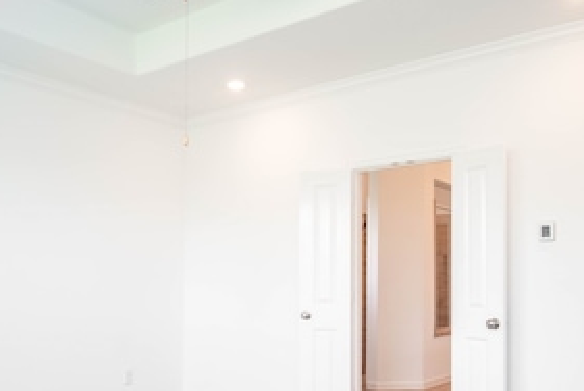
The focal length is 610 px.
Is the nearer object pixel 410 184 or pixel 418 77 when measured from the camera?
pixel 418 77

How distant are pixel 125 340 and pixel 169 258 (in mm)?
891

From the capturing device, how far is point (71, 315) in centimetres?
480

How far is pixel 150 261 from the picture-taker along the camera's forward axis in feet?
18.0

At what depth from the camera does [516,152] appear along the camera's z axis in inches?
162

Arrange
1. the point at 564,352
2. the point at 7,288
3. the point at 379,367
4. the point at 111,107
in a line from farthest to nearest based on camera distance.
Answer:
the point at 379,367 > the point at 111,107 > the point at 7,288 > the point at 564,352

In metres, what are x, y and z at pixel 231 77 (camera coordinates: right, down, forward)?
(-0.48, -0.90, 4.91)

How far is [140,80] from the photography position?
16.1ft

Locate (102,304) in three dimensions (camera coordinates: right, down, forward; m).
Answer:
(-1.62, 0.95, 5.03)

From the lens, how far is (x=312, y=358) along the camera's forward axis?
4.73 meters

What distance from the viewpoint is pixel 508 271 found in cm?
398

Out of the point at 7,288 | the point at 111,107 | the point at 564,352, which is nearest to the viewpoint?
the point at 564,352

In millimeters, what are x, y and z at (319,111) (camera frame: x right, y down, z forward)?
(214, -664, 5136)

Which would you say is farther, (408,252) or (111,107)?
(408,252)

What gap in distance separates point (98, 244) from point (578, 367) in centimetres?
374

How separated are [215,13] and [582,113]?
2489mm

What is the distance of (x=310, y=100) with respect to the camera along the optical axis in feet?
17.0

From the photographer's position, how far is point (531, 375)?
383 centimetres

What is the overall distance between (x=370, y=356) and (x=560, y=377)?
311 centimetres

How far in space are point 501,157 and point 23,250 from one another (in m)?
3.52

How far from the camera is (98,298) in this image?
16.4ft

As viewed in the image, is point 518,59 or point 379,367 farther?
point 379,367

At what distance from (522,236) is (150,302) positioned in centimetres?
322
